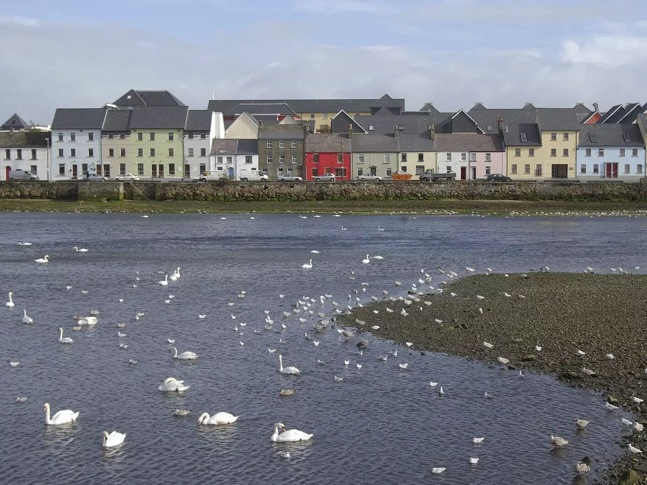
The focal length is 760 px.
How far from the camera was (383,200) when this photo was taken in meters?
76.6

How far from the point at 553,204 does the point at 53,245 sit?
48.5 metres

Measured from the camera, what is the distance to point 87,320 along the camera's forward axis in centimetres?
2124

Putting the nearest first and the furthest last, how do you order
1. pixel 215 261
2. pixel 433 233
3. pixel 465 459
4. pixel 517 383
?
pixel 465 459 < pixel 517 383 < pixel 215 261 < pixel 433 233

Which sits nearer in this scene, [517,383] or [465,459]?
[465,459]

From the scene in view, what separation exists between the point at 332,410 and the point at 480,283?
1444 centimetres

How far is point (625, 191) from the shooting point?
77.6m

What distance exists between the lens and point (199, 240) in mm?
45846

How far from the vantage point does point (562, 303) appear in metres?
23.2

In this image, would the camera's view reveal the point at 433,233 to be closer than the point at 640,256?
No

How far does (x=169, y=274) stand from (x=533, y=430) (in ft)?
67.5

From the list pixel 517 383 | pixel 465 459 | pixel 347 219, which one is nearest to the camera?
pixel 465 459

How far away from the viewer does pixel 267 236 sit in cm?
4833

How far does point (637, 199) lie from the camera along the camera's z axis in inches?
3055

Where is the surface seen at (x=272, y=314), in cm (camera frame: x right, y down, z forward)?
(-153, 214, 2274)

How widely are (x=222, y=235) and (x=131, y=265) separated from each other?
47.4 ft

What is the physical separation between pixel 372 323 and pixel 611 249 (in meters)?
23.5

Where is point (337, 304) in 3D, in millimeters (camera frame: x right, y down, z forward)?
(438, 1919, 23481)

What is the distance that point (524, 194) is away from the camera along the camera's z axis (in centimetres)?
7837

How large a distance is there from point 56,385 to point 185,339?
4.33 m

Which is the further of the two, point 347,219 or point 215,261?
point 347,219

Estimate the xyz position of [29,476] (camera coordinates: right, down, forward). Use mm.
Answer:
(-4507, 3577, 11705)

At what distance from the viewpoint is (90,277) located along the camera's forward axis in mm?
30382
